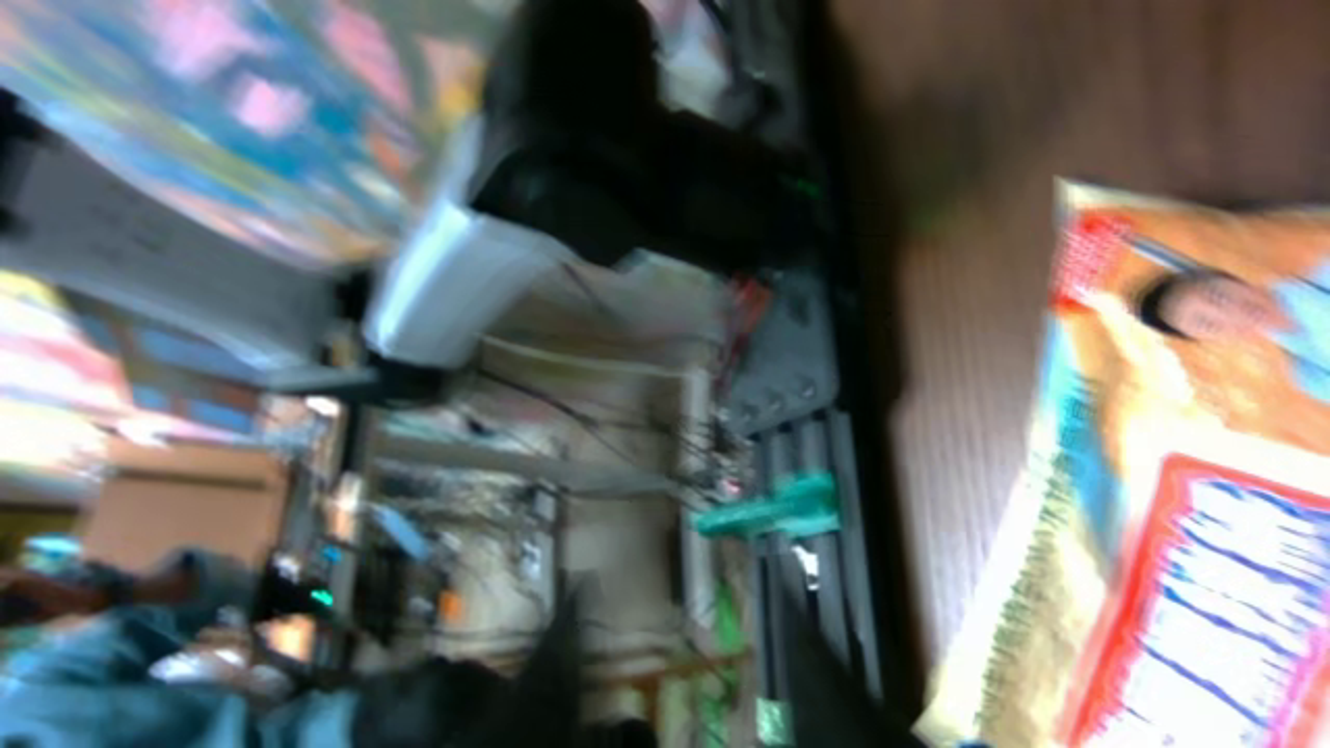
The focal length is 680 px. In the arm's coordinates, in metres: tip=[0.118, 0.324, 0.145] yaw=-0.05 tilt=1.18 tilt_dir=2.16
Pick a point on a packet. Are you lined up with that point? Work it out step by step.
Packet: pixel (1144, 640)
Going straight down, the gripper lands at: (1156, 640)
Error right in the picture ≈ -0.003 m
Error up in the picture ≈ 0.000 m
Picture right, in the arm's axes = (cos(yaw), sin(yaw)) = (cos(-0.05), sin(-0.05)) = (0.999, -0.050)
Picture up, in the arm's axes = (-sin(yaw), cos(yaw)) = (0.050, 0.999)
Move = error right * picture right + error up * picture up = -0.003 * (0.999, -0.050) + 0.000 * (0.050, 0.999) = (-0.003, 0.000) m
Target = tip + move = (0.118, 0.324) + (-0.003, 0.000) = (0.115, 0.324) m
Distance to move = sqrt((-0.003)^2 + 0.000^2) = 0.003 m
Lined up (within 0.02 m)? 0.003 < 0.02, so yes
